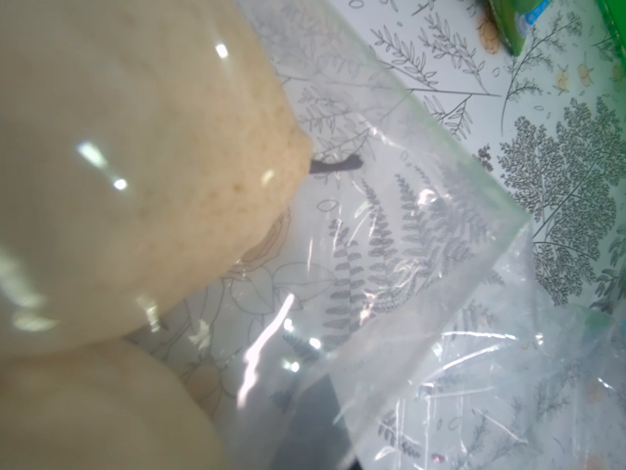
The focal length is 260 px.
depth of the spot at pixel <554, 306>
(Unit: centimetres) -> 15.4 cm
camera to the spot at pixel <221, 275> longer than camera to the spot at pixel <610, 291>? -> No
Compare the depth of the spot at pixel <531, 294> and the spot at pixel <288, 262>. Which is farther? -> The spot at pixel <531, 294>
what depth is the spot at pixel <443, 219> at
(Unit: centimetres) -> 12.9 cm
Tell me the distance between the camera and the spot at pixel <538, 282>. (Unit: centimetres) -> 15.0 cm
